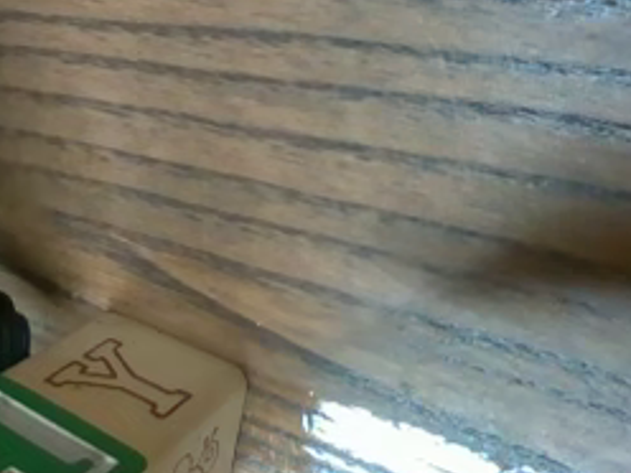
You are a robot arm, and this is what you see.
Let me know the depth of point (426, 115). I need it in centimeters. A rough figure will do. -> 11
Find the distance between point (489, 377) and the camera. I need it in centimeters. A rough figure will do. -> 12
Point (454, 298) or point (128, 222), farther from camera? -> point (128, 222)
Would you say point (141, 359) lies more than 30 centimetres from where the camera is? -> No
Work out how far point (421, 405) is from the camera's viewpoint. I need it in centimeters. A rough figure will do. -> 12
Range to point (253, 265), in centimeters? A rough figure will do. -> 13
